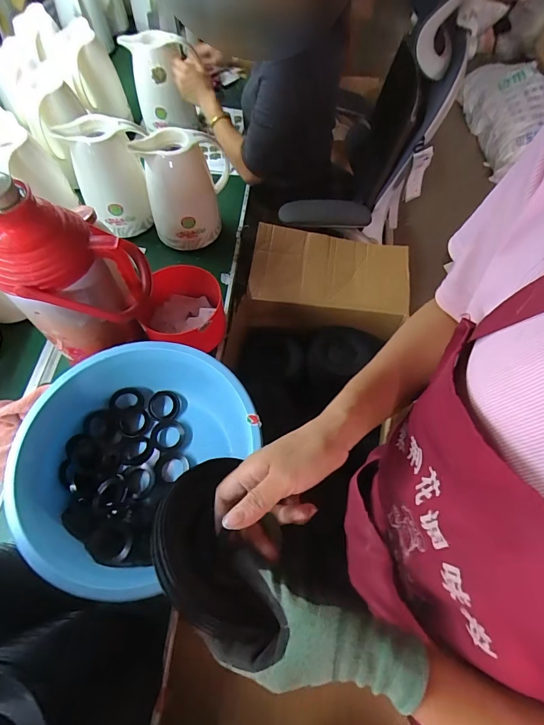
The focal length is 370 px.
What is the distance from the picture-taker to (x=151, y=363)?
0.66 meters

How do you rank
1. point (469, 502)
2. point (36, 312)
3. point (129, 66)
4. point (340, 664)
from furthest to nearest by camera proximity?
point (129, 66), point (36, 312), point (340, 664), point (469, 502)

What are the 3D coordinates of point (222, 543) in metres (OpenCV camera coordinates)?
(-0.045, 0.167, 0.345)

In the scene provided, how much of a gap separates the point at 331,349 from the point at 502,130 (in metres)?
2.14

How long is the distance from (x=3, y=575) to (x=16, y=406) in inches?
11.64

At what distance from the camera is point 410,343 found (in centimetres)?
39.0

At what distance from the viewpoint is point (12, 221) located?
486mm

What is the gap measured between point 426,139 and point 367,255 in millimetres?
286

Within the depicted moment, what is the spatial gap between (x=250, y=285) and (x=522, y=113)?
224.4 centimetres

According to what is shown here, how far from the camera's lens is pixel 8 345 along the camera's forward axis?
2.754ft

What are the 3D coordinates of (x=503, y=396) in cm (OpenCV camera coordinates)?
(13.9, 2.1, 22.5)

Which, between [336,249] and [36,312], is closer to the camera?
[36,312]

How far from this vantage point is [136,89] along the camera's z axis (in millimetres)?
1195

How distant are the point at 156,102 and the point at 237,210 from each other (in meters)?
0.47

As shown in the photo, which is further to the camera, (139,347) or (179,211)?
(179,211)

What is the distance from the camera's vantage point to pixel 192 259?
971 mm

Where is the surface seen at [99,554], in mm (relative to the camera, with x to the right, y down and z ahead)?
(-259, 289, 563)

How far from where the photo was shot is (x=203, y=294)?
85.9cm

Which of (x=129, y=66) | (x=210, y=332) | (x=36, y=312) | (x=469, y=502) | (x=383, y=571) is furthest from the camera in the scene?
(x=129, y=66)

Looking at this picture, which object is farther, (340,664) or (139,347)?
(139,347)

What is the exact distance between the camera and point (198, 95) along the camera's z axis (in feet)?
3.45

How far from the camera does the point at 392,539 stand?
370 millimetres

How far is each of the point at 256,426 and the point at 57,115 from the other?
3.192 feet
